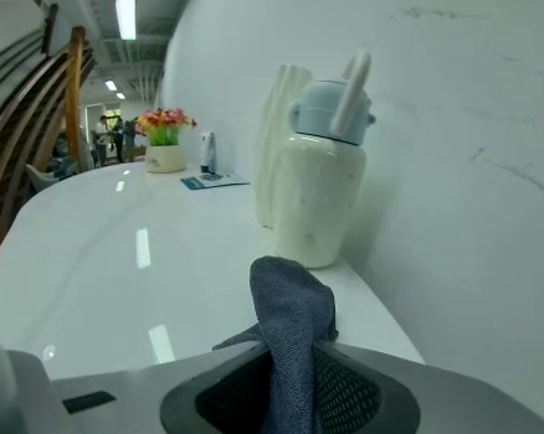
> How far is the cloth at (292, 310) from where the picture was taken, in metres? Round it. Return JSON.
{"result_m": 0.10}
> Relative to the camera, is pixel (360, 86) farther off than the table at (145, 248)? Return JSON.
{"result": false}
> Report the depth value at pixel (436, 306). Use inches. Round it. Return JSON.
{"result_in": 6}
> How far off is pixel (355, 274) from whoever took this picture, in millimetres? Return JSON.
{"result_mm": 200}
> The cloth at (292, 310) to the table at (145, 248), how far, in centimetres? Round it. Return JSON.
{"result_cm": 20}
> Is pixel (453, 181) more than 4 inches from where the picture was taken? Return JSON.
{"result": true}
